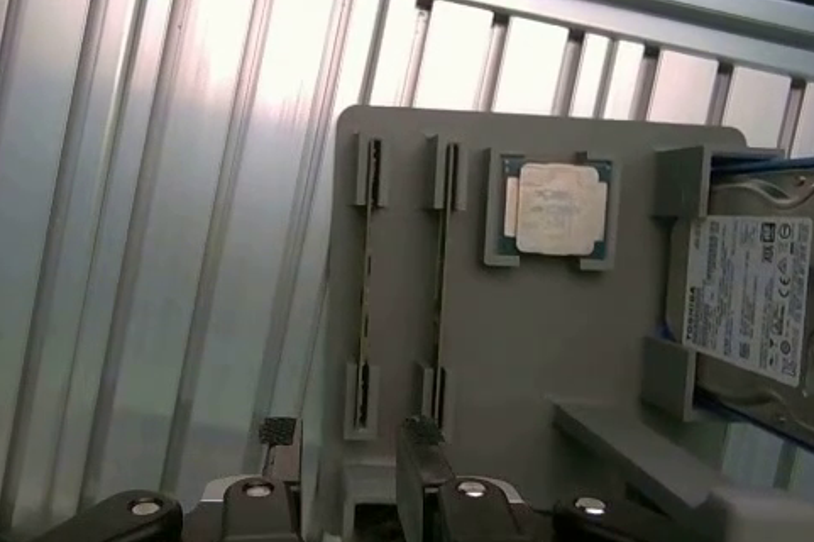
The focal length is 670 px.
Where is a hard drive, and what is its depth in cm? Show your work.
Location: (748, 298)
Edges: (762, 163), (762, 424)
Size in pixels = 424 - 163 = 261 px
Real size ~ 10.5 cm
Depth = focal length * real size / size in pixels = 670 * 10.5 / 261 = 27.0 cm
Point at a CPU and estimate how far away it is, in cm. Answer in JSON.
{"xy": [554, 209], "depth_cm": 31.9}
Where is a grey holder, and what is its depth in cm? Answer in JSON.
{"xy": [400, 298], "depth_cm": 33.1}
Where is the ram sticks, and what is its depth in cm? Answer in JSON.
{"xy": [366, 282], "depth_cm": 32.5}
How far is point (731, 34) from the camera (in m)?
0.341
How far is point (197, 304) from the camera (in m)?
0.335
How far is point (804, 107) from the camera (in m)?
0.343
